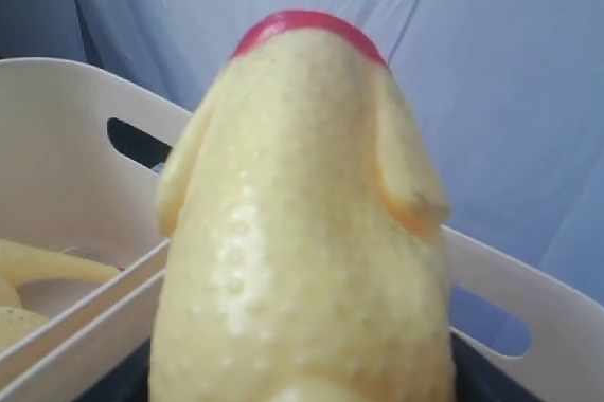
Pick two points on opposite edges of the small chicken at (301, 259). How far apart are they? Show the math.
Physical size ≈ 5.6 cm
Edges: (169, 259), (446, 259)
Size in pixels = 446 - 169 = 277 px
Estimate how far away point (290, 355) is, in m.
0.08
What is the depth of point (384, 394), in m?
0.08
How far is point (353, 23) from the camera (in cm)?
38.2
